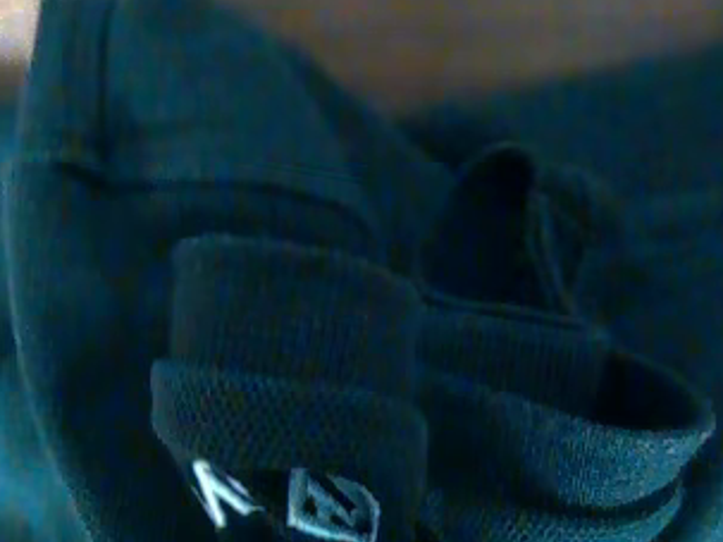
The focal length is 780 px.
Operator: How much distance separates the camera from the spot at pixel column 466, row 113?
Robot: 20.9cm
Operator: What depth does the camera see the spot at pixel column 609, row 32 at?
Robot: 20.0cm
Operator: Report the depth value at the spot at pixel column 666, row 146.
Robot: 20.7cm
Operator: What distance is the spot at pixel column 406, row 70 from the camera at?
Robot: 20.7cm
Operator: What's the distance to the spot at pixel column 693, row 29 from the camera position?
Robot: 19.9cm
Operator: How far are the spot at pixel column 693, row 29 and the spot at pixel column 406, row 70 from each other?
Robot: 7.4cm
